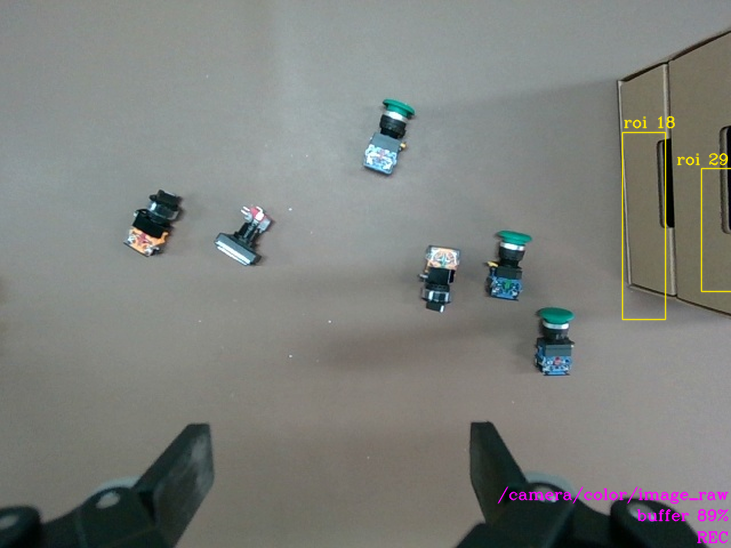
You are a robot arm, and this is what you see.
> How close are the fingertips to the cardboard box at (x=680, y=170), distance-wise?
43.4 cm from the fingertips.
